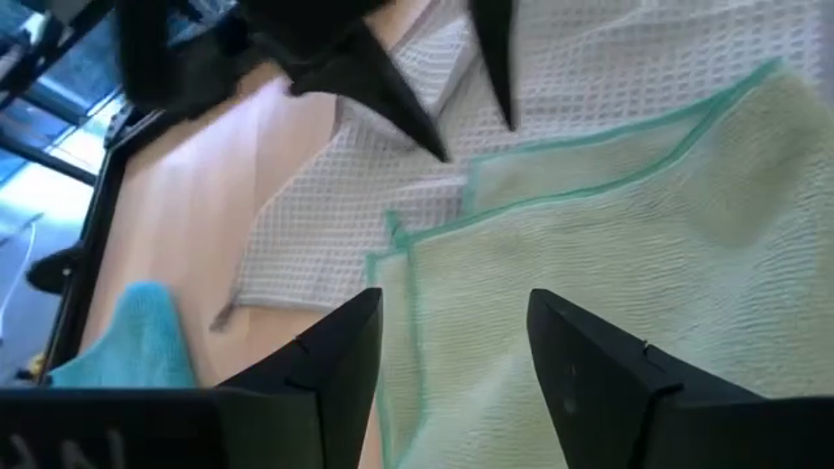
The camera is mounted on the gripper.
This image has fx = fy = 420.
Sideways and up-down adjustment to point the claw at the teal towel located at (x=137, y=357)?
Left: 24.0 cm and down: 15.0 cm
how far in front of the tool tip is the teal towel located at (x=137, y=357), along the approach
18.7 cm
